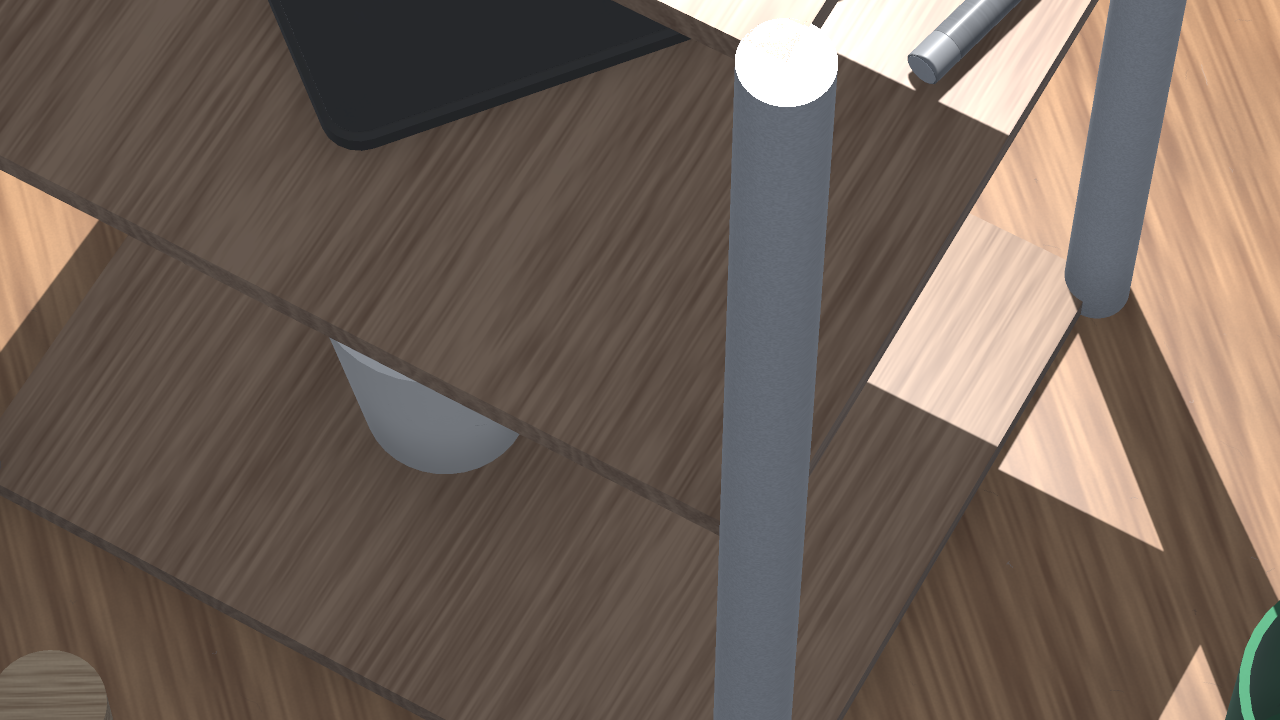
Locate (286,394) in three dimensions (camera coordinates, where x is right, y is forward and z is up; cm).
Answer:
(-11.1, 146.7, -1.1)

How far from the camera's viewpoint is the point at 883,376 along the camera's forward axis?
4.820ft

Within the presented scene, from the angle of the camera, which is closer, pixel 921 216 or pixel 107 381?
pixel 921 216

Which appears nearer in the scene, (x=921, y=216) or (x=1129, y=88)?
(x=921, y=216)

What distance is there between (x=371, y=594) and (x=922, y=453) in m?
0.177

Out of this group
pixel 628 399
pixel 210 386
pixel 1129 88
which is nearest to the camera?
pixel 628 399

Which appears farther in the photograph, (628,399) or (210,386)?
(210,386)

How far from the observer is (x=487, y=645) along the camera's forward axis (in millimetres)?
1428

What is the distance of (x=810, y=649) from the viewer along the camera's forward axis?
1427 millimetres

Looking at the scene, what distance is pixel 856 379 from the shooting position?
120.4cm

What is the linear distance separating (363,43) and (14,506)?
0.925 feet

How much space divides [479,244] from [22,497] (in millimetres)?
283

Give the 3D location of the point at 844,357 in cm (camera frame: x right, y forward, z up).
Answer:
(5.3, 120.6, 0.1)

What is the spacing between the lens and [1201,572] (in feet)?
4.751

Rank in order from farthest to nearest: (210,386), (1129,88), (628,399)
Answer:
(210,386)
(1129,88)
(628,399)

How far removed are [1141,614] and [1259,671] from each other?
7.7cm

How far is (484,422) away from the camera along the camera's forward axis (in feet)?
4.648

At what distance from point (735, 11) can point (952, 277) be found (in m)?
0.516

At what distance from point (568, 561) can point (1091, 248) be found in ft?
0.619

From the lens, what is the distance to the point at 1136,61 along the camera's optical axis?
1347mm

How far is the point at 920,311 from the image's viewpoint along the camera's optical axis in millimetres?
1480

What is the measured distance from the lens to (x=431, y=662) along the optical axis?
142.5 centimetres

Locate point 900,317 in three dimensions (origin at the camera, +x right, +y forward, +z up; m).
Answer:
(0.068, 1.215, 0.011)
